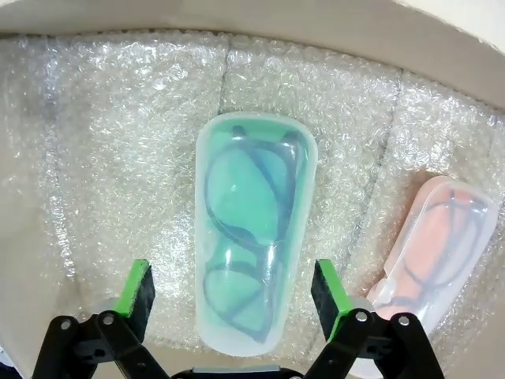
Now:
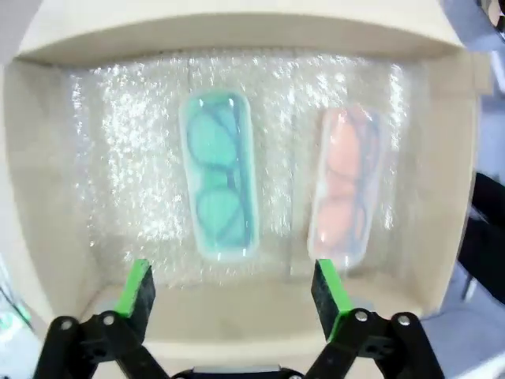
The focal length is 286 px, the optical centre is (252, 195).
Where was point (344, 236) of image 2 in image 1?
hidden
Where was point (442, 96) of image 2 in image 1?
out of view
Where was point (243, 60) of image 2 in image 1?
[319, 70]
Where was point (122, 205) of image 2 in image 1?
[106, 243]
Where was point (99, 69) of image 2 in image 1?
[89, 45]
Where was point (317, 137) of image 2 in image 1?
[398, 212]
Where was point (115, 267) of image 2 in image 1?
[94, 304]
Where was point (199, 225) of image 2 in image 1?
[204, 296]
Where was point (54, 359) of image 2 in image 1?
on the gripper
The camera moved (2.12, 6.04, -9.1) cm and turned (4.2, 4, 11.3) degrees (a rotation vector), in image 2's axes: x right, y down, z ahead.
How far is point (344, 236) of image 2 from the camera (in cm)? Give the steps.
Match in image 1: hidden, so can't triangulate
Depth by eye: about 26.6 cm
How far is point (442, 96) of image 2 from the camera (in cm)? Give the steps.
Match in image 1: out of view, so can't triangulate
Depth by eye: about 20.1 cm
